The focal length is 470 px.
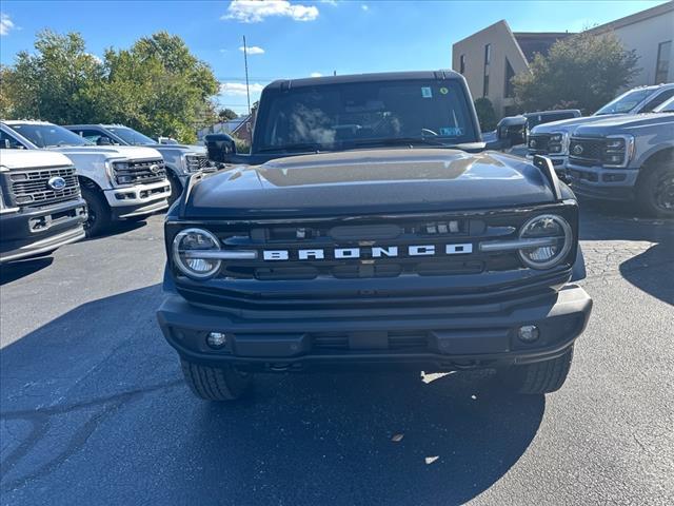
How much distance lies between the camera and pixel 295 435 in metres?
2.61

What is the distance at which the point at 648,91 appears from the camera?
893 centimetres

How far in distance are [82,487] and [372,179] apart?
205 cm

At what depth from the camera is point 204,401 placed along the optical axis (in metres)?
2.97

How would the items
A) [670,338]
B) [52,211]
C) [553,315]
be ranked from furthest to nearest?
[52,211] → [670,338] → [553,315]

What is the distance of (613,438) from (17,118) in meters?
26.1

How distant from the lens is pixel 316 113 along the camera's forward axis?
3.62m

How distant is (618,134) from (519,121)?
441cm

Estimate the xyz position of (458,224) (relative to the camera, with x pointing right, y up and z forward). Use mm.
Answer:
(521, 124, 2020)

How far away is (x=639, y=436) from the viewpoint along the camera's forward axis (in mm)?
2443

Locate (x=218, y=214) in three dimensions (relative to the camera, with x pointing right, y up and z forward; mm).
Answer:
(-532, 173, 2117)

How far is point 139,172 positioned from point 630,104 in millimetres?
9125

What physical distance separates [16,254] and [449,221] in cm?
510

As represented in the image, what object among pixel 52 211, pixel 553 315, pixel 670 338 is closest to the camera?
pixel 553 315

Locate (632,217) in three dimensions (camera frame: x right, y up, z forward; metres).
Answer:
(4.70, 0.56, 7.51)

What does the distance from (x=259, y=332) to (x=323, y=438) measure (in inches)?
34.8

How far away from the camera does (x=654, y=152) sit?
269 inches

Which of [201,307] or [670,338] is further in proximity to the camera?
[670,338]

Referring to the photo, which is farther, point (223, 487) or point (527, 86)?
point (527, 86)

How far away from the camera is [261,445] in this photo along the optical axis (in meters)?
2.54

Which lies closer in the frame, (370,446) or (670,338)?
(370,446)

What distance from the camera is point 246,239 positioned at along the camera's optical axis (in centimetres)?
210

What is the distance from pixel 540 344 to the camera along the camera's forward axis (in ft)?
6.74
